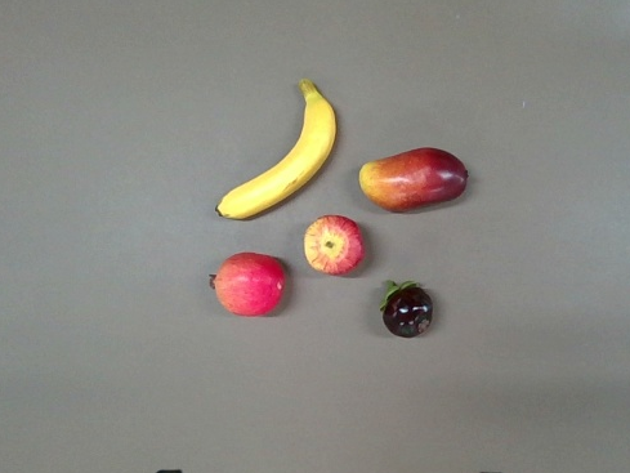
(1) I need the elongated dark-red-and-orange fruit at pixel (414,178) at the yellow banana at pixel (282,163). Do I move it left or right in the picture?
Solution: Left.
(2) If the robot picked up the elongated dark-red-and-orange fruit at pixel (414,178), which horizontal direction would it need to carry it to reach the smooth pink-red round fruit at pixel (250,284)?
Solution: Left.
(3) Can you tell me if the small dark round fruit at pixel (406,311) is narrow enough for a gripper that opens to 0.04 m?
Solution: No.
